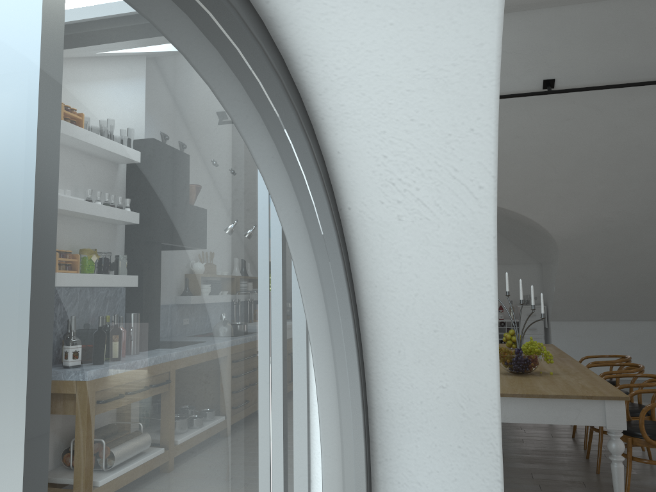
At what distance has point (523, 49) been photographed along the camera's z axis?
5829 millimetres

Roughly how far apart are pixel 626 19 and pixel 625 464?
4.05m

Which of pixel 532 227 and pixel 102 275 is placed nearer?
pixel 532 227

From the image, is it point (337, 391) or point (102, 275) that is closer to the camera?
point (337, 391)

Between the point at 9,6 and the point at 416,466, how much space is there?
56.9ft

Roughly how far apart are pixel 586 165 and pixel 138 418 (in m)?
30.4

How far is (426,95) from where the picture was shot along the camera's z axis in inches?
29.3

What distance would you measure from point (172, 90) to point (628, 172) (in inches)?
1172

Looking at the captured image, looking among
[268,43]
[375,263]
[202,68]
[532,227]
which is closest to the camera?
[268,43]

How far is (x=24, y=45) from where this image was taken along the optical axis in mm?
15234

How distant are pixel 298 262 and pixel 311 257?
0.56 metres

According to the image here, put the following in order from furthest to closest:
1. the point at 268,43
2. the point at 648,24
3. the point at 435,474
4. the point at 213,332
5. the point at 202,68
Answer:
the point at 213,332
the point at 202,68
the point at 648,24
the point at 435,474
the point at 268,43

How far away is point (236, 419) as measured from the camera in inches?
1153

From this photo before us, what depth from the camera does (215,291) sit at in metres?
32.5

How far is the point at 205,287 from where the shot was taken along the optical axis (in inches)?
1292

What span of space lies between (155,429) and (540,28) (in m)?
30.9

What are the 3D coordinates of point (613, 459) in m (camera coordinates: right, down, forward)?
(1.74, 1.40, 3.46)

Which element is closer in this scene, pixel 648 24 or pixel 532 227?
pixel 648 24

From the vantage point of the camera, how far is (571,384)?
12.8 ft

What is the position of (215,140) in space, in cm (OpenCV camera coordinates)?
(-639, -502, 3227)

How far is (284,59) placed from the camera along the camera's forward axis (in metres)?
0.71

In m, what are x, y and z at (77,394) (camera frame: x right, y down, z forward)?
(-13.89, 9.18, 31.53)

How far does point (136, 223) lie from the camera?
33.4 metres
